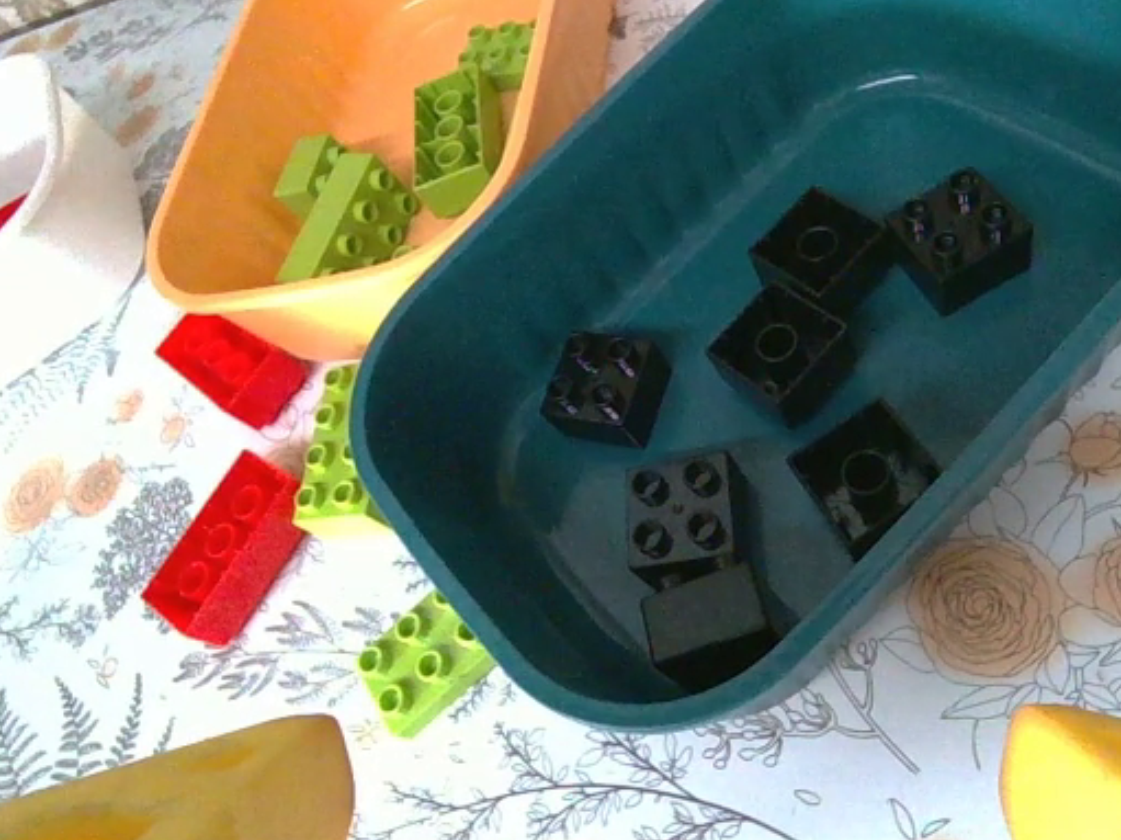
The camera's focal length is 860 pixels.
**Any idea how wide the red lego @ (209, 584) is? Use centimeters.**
3.8 cm.

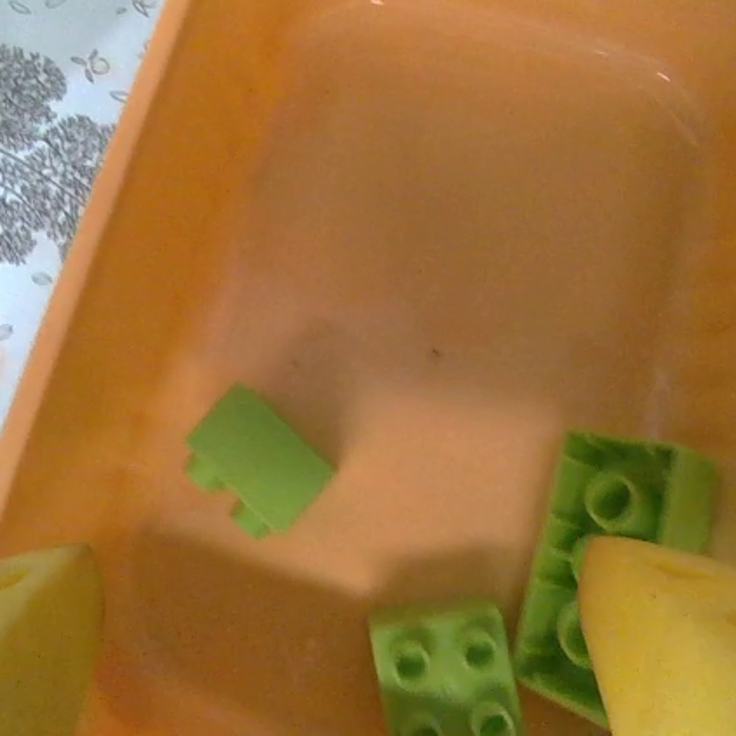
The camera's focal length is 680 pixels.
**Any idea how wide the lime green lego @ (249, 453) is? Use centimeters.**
2.0 cm.

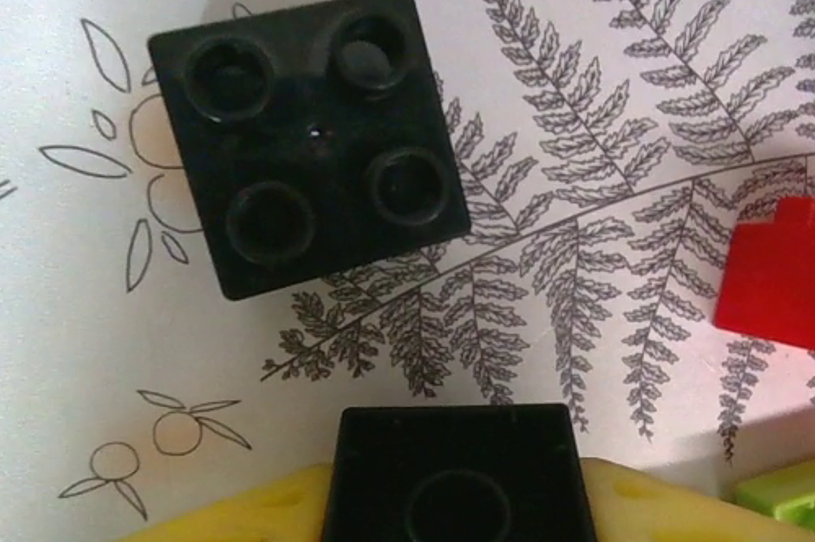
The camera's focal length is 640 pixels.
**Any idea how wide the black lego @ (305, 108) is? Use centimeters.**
3.1 cm.

